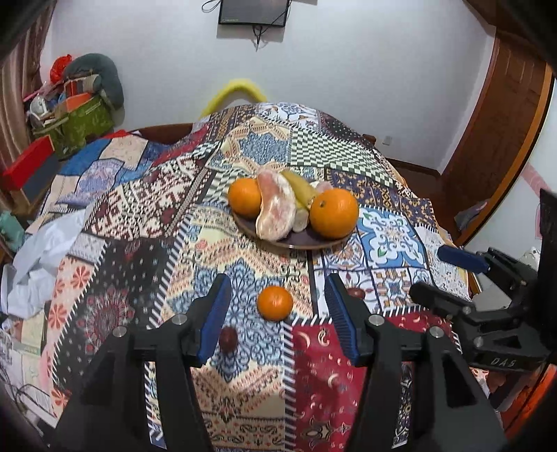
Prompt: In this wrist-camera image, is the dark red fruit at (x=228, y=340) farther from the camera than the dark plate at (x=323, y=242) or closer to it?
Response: closer

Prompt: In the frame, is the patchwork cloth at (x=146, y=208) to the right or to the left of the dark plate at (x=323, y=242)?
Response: left

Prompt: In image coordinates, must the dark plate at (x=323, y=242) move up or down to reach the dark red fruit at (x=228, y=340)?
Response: down

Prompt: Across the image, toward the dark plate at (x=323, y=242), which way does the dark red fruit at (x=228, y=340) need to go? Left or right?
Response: right

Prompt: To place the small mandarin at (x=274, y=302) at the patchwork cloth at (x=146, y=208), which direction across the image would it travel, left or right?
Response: left

